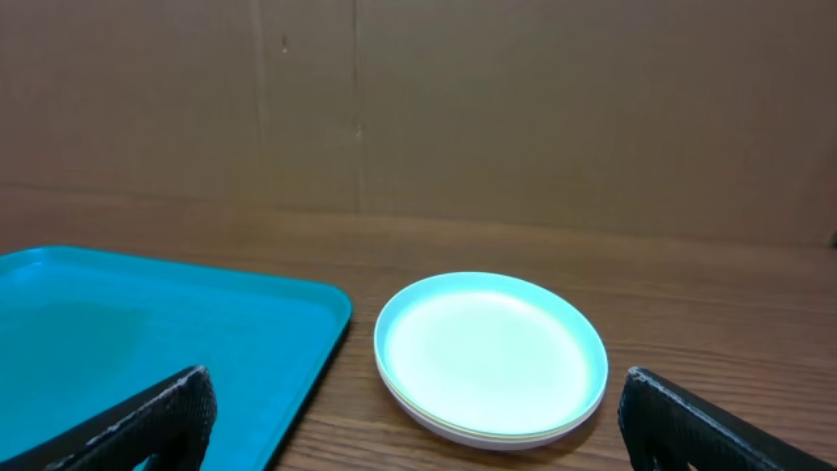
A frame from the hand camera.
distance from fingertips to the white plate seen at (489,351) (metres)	0.281
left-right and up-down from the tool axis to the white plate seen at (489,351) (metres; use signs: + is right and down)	[0.062, 0.169]
